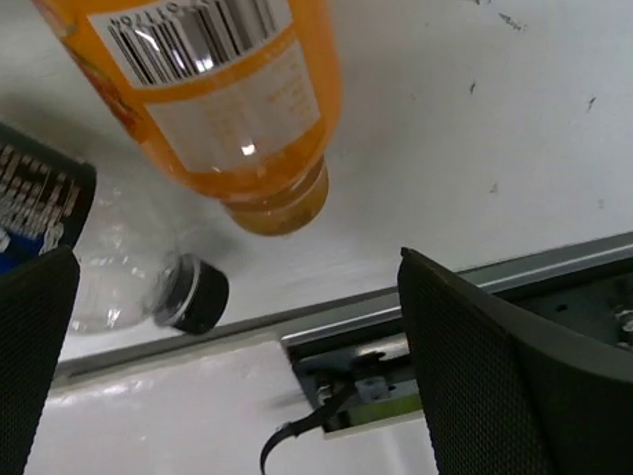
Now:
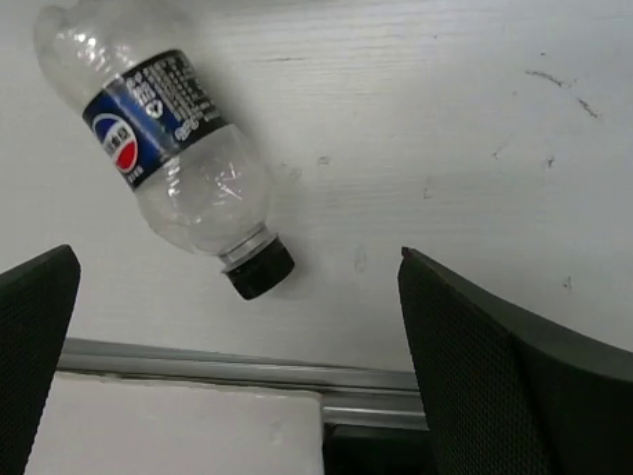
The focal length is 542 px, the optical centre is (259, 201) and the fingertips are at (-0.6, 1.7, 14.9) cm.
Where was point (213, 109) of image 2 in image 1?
[68, 190]
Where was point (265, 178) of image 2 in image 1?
[163, 214]
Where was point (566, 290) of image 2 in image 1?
[492, 194]
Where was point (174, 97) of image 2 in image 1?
[13, 211]
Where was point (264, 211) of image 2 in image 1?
[172, 241]
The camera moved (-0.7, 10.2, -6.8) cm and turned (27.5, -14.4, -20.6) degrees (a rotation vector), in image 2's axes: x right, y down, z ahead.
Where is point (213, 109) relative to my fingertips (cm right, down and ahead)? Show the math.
Match in image 1: (68, 190)
Lens distortion: small
Corrected for the turn = (68, 190) rotated by (-27.5, 14.4, 20.6) degrees = (170, 409)
Parallax in y = 409 - 109 = 300 px
Pixels from centre = 409 - 201 = 208 px
Depth = (focal length * move down - pixels from centre * move ahead) / parallax = (542 * 10.2 - 208 * (-6.8)) / 300 = (5528.4 - (-1414.4)) / 300 = 6942.8 / 300 = 23.1 cm
Right of the camera = (x - centre x) * depth / focal length = (213 - 259) * 23.1 / 542 = -2.0 cm
Down from the camera = (y - centre y) * depth / focal length = (109 - 201) * 23.1 / 542 = -3.9 cm
From the fingertips = (right, down, depth) - fingertips = (-2.0, -3.9, 23.1) - (-0.6, 1.7, 14.9) = (-1.4, -5.6, 8.2) cm
If I closed now, would that point be between the fingertips? no
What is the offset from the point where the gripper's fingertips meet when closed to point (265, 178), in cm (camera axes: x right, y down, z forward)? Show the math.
Match in image 1: (163, 214)
Lens distortion: small
Corrected for the turn = (163, 214) rotated by (-27.5, 14.4, 20.6) degrees = (247, 477)
Parallax in y = 477 - 178 = 299 px
Pixels from centre = 477 - 201 = 276 px
Depth = (focal length * move down - pixels from centre * move ahead) / parallax = (542 * 10.2 - 276 * (-6.8)) / 299 = (5528.4 - (-1876.8)) / 299 = 7405.2 / 299 = 24.8 cm
Right of the camera = (x - centre x) * depth / focal length = (265 - 259) * 24.8 / 542 = 0.3 cm
Down from the camera = (y - centre y) * depth / focal length = (178 - 201) * 24.8 / 542 = -1.1 cm
From the fingertips = (right, down, depth) - fingertips = (0.3, -1.1, 24.8) - (-0.6, 1.7, 14.9) = (0.9, -2.8, 9.9) cm
If I closed now, would that point be between the fingertips? no
